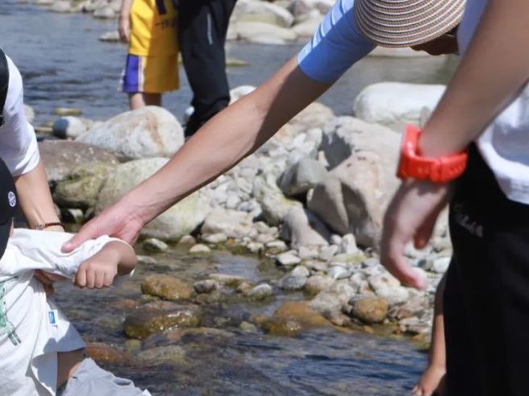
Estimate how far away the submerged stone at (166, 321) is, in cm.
582.8
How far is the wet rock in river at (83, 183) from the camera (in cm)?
778.9
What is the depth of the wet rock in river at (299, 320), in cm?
603.1
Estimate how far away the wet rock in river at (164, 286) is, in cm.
641.0
